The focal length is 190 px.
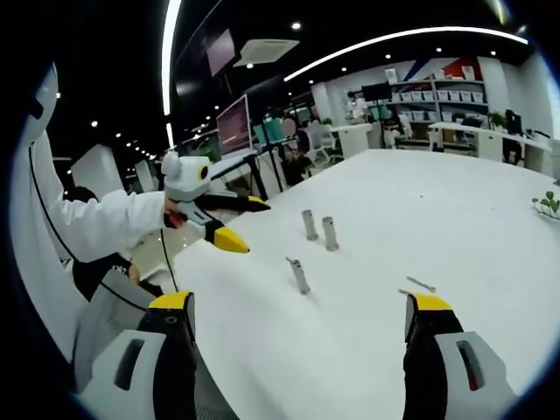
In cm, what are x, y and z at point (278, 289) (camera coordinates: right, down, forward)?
(-2.1, 12.3, 29.4)

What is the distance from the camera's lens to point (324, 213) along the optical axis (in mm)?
483

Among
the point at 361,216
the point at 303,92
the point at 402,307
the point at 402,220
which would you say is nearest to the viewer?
the point at 402,307

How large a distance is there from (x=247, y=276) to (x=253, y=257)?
0.193 feet

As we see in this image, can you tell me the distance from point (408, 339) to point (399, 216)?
0.342 meters

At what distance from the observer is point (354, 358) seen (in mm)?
157

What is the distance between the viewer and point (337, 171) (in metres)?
0.791

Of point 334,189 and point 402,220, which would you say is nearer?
point 402,220

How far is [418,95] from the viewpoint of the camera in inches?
124.30

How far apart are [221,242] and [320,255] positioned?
0.190 metres

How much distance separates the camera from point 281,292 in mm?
286

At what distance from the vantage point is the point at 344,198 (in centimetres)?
53.7

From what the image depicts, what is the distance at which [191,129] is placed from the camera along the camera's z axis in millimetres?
4201

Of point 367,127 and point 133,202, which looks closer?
point 133,202

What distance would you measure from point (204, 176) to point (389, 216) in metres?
0.389

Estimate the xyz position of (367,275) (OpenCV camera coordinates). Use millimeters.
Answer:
(119, 95, 267)

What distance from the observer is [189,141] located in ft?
14.126
